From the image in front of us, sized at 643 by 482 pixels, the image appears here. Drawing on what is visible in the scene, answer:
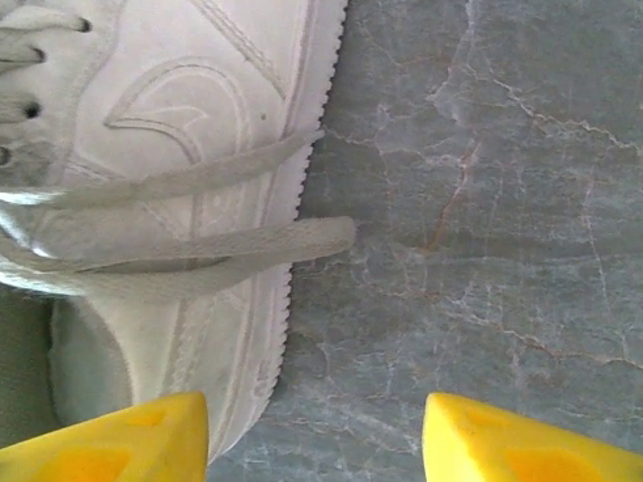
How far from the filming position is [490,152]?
0.168 m

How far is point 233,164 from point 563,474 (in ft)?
0.322

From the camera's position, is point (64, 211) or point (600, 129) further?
point (600, 129)

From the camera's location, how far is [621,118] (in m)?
0.154

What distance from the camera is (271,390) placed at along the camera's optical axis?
0.202m

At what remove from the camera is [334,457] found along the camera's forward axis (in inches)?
8.00

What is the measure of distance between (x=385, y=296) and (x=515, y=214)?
5.3 cm

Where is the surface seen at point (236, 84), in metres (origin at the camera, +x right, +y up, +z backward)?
(-0.023, 0.042, -0.137)

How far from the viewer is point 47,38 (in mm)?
113

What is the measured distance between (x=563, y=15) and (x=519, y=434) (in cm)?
13.5

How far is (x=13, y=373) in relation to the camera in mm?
150

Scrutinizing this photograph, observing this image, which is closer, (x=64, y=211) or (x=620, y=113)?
(x=64, y=211)

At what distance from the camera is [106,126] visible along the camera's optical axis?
11.6 centimetres

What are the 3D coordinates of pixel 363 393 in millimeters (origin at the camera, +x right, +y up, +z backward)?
(16, -58, -195)

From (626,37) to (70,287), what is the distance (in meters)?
0.167

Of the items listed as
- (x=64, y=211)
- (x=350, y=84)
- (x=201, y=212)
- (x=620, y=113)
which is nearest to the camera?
(x=64, y=211)

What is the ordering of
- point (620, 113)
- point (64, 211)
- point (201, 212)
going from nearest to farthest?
point (64, 211)
point (201, 212)
point (620, 113)

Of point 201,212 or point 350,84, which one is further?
point 350,84

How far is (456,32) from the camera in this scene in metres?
0.167

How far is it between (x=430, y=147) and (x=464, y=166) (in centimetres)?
1.3

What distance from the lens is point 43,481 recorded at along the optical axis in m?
0.067

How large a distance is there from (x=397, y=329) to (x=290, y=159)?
7.8 cm

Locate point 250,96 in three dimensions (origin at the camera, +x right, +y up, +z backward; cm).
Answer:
(-1.9, 4.0, -13.9)
